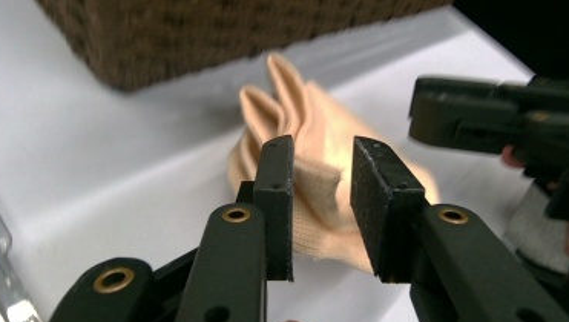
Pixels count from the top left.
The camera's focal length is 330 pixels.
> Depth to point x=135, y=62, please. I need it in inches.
5.8 in
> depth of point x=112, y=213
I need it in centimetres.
12.8 cm
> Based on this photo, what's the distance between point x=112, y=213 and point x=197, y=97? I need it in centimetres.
7.3 cm
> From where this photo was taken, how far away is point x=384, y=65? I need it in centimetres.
25.7 cm
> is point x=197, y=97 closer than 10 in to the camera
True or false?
true
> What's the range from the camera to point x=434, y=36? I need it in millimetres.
320 mm
